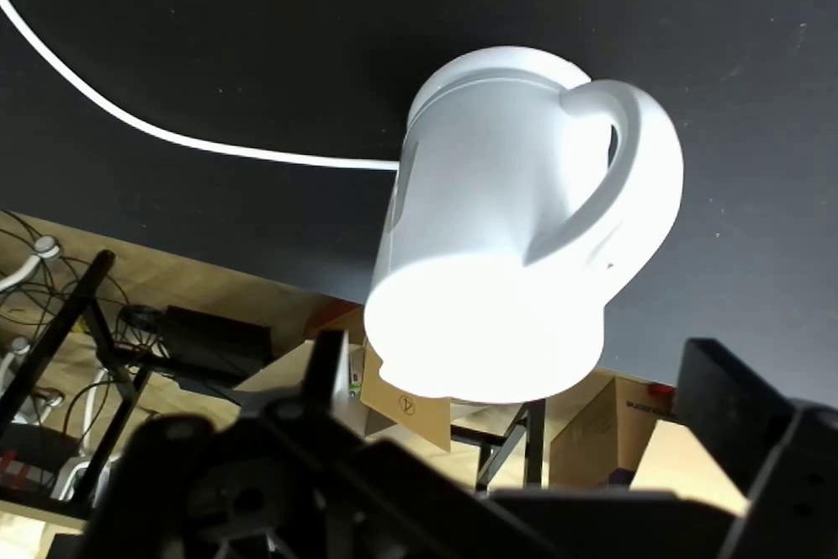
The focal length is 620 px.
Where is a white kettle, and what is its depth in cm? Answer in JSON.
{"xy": [528, 224], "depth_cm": 28.0}
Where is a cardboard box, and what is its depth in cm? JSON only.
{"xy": [596, 449], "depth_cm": 180.7}
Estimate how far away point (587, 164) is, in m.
0.308
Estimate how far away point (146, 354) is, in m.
2.251
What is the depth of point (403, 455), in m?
0.097
